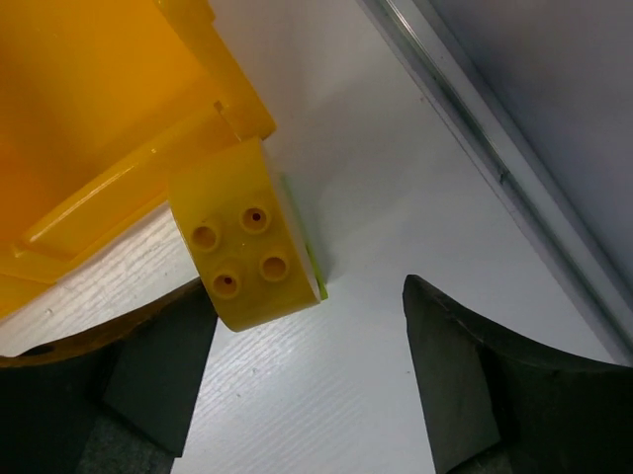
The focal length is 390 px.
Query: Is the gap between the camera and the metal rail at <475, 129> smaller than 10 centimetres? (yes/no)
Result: No
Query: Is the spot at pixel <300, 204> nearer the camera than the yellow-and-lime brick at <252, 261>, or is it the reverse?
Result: The yellow-and-lime brick at <252, 261>
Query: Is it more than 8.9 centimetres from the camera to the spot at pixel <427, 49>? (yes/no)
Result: Yes
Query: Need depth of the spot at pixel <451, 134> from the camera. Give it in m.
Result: 0.189 metres
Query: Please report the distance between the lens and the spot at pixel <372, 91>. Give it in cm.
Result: 18.1 centimetres
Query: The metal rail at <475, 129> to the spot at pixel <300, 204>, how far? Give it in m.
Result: 0.094 metres
